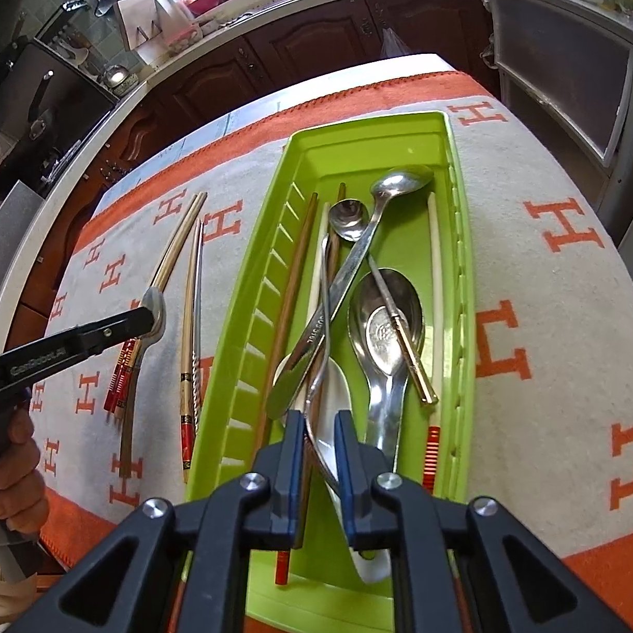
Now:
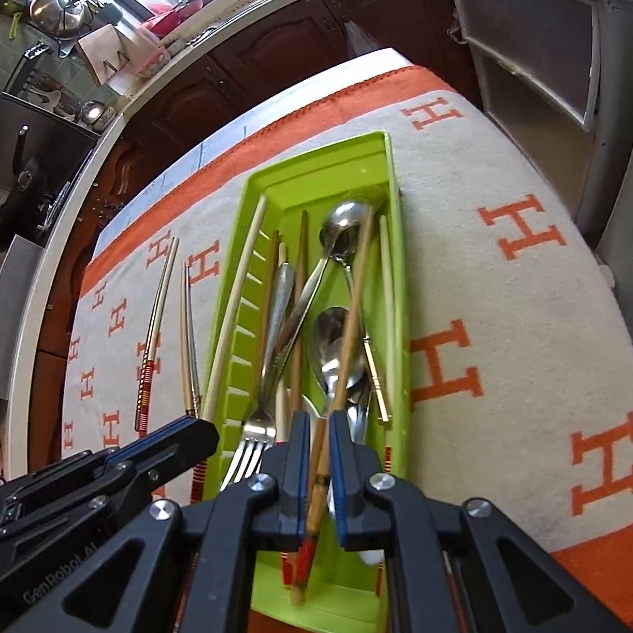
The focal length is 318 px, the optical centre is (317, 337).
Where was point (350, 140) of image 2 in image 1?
[405, 115]
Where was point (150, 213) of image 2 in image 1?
[164, 173]
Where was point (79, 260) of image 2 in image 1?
[78, 217]
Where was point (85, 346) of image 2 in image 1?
[70, 302]
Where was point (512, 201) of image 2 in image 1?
[555, 200]
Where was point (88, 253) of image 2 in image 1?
[88, 211]
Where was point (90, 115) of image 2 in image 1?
[113, 79]
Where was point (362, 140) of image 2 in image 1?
[419, 117]
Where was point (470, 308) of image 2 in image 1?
[517, 290]
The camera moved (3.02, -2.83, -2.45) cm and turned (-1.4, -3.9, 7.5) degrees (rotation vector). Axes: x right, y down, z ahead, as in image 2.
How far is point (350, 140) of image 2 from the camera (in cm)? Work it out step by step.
Same point in image 1: (405, 115)
Lens distortion: too large to triangulate
Estimated depth ~ 19.2 cm
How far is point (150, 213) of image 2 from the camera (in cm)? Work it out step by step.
Same point in image 1: (164, 173)
Lens distortion: too large to triangulate
Estimated depth ~ 41.6 cm
